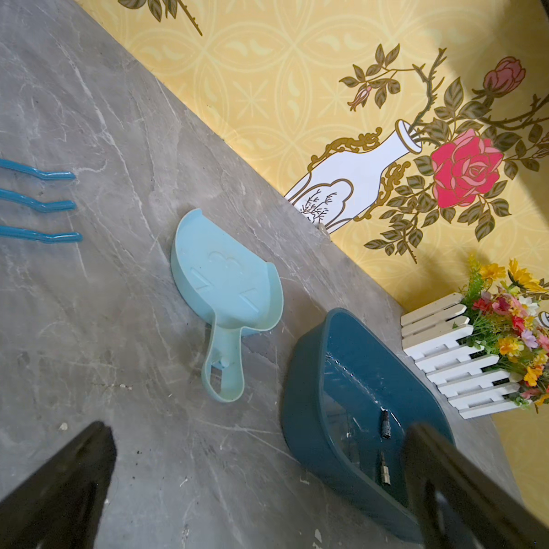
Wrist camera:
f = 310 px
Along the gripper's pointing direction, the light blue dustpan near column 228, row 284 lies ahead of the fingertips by 24.1 cm.
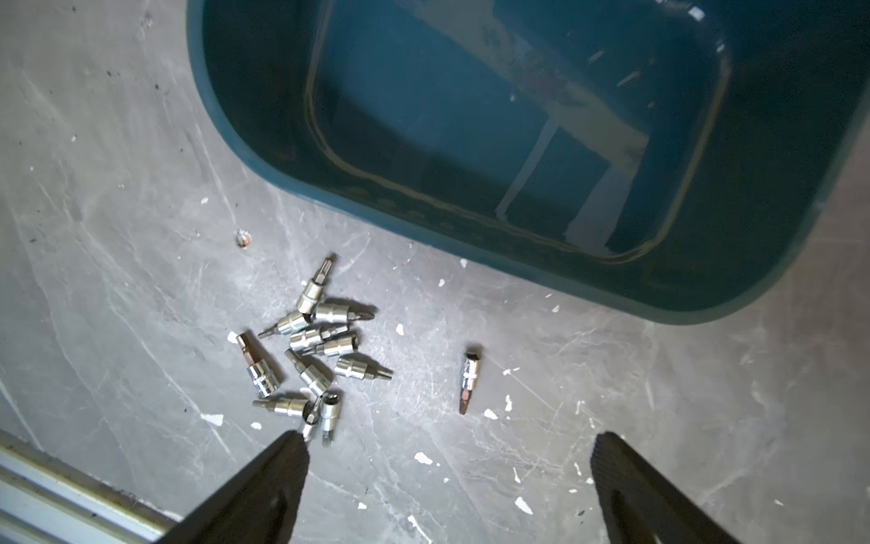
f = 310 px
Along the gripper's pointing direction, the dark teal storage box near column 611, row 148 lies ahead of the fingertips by 12.9 cm.
